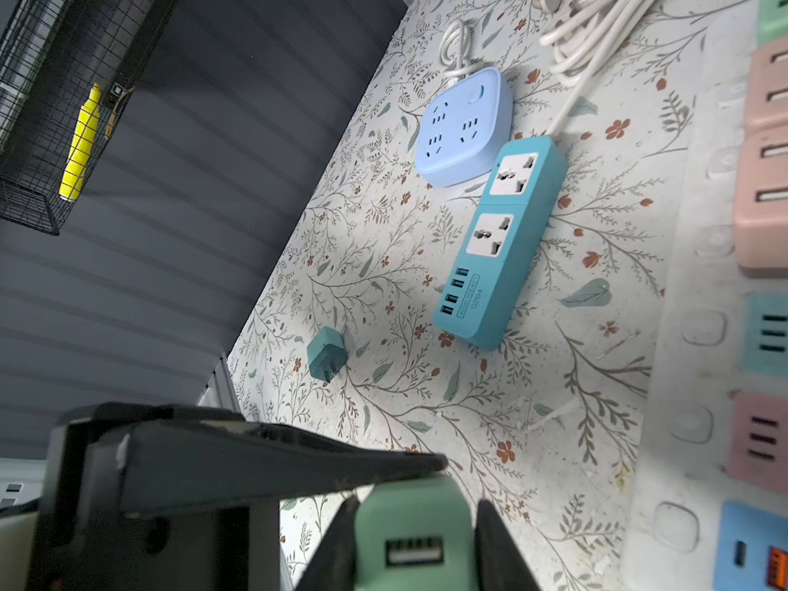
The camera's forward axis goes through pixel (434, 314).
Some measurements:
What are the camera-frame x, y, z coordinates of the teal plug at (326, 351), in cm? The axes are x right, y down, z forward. (-10.4, 4.0, 40.2)
